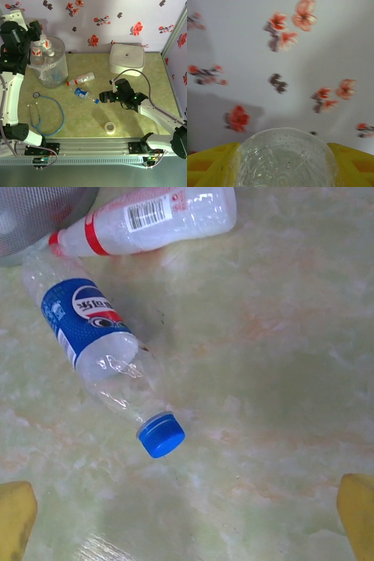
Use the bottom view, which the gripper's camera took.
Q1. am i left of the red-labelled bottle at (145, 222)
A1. No.

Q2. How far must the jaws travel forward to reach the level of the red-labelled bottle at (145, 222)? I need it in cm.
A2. 23.9 cm.

